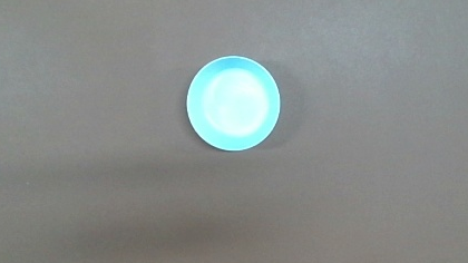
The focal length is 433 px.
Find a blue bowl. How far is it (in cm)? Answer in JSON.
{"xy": [234, 103], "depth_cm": 58.6}
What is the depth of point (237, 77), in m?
0.578
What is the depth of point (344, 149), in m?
0.595
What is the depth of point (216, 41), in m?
0.578
